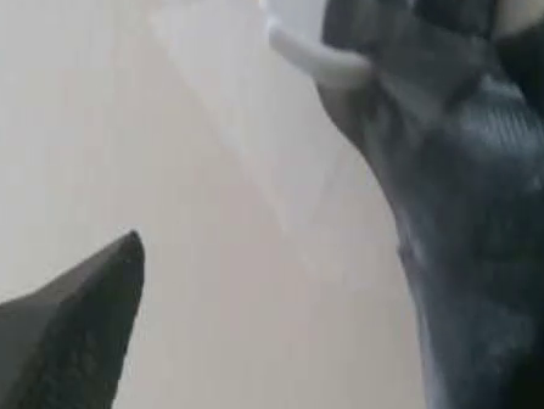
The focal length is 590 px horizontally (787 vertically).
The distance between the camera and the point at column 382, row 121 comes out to 0.136 metres.
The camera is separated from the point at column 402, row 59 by 0.131 metres.
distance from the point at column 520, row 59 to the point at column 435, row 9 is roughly 0.022 metres
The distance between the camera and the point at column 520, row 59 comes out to 0.119 metres.
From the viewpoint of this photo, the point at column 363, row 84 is 0.136 metres away.
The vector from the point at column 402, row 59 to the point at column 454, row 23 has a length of 0.014 metres.
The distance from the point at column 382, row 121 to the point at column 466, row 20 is 0.025 metres.
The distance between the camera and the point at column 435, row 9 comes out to 0.132 metres.
